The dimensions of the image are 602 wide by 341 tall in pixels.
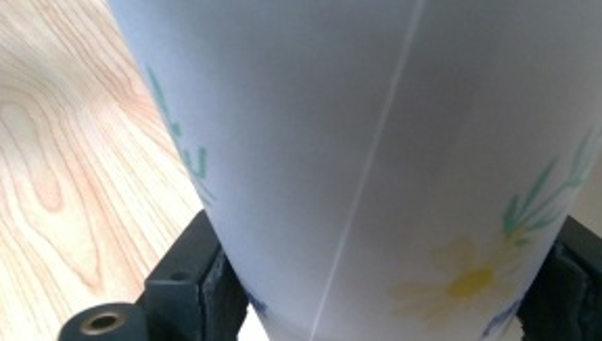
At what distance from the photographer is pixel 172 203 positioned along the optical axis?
178mm

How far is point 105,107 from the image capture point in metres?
0.234

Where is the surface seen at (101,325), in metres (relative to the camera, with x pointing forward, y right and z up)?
(0.066, -0.029, -0.022)

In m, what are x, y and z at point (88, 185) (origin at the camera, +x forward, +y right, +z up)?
(0.192, -0.086, -0.006)

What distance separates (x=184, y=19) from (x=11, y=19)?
0.353 meters

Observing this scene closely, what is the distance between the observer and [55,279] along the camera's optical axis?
0.518ft

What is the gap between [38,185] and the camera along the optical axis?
19.6 centimetres

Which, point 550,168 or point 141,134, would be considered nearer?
point 550,168

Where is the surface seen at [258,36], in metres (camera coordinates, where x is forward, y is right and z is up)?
(0.038, -0.003, 0.011)

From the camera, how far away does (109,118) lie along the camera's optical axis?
0.227 meters

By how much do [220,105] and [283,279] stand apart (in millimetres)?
28

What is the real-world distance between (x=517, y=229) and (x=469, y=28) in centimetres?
2.8

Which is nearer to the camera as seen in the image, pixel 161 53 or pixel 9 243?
pixel 161 53

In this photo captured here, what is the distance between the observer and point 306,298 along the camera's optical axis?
6.3cm

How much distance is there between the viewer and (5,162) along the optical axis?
211 mm

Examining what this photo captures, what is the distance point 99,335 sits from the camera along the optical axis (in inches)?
2.45

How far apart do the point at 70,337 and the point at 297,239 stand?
0.035 metres

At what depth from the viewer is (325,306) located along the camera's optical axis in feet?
0.206

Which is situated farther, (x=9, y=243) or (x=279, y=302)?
(x=9, y=243)

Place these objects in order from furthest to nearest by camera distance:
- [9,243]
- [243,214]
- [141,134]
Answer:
[141,134], [9,243], [243,214]

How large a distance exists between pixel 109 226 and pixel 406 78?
15.9cm

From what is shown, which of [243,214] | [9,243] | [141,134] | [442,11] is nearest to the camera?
[442,11]

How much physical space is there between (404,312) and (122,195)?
15.0 cm
